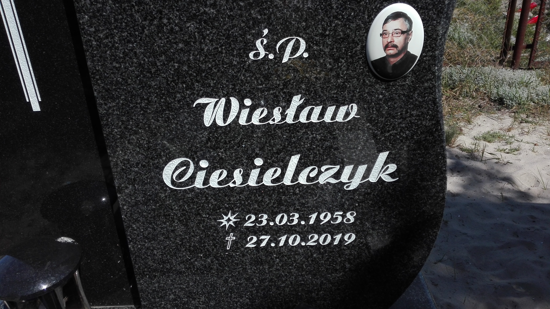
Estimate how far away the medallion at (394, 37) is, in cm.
63.2
